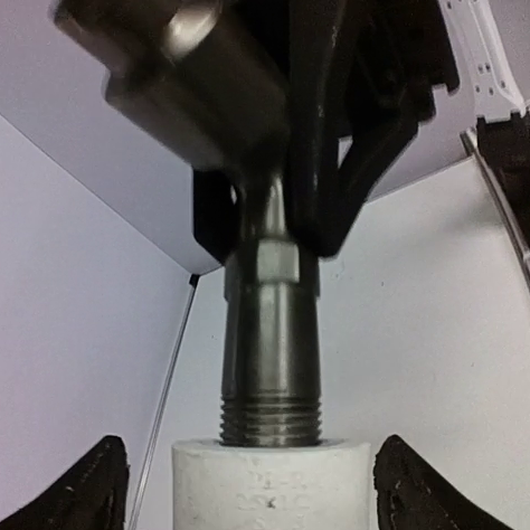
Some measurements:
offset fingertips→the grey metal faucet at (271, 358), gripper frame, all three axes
0.3cm right, 4.2cm up, 0.9cm back
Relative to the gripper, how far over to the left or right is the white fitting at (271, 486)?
0.2cm right
